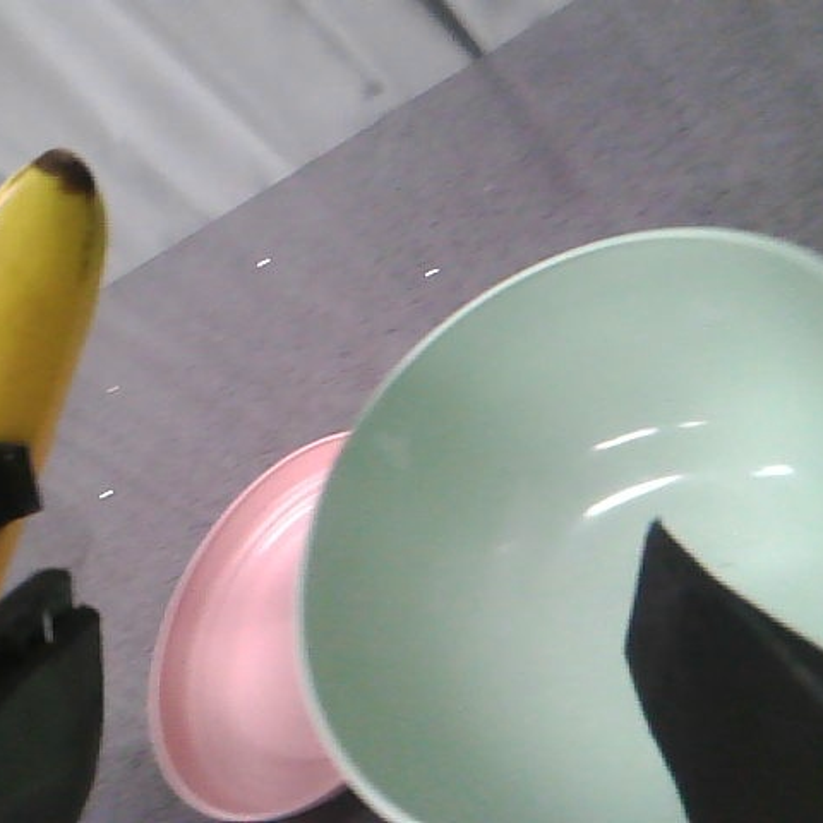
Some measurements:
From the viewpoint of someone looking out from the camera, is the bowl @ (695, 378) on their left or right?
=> right
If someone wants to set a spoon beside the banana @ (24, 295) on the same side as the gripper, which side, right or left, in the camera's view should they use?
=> right
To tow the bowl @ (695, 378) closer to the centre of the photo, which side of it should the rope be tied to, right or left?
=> left
